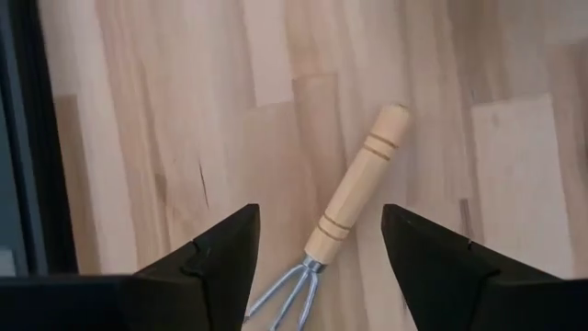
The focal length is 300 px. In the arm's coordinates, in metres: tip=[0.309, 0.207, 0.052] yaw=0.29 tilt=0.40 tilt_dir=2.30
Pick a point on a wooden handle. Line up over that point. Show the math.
Wooden handle: pixel (366, 170)
Where the gripper would land: (332, 204)
Gap right in the picture ≈ 0.018 m
Gap up in the picture ≈ 0.019 m
Picture right, in the arm's axes = (cos(yaw), sin(yaw)) = (cos(0.29), sin(0.29)) = (0.958, 0.286)
Picture up, in the arm's axes = (-sin(yaw), cos(yaw)) = (-0.286, 0.958)
Move = gap right × picture right + gap up × picture up = 0.018 × (0.958, 0.286) + 0.019 × (-0.286, 0.958) = (0.012, 0.023) m
Target = tip + move = (0.309, 0.207) + (0.012, 0.023) = (0.321, 0.230) m
Distance to move = √(0.012² + 0.023²) = 0.026 m
Lined up to begin with (within 0.02 m)? 0.026 ≥ 0.02, so no
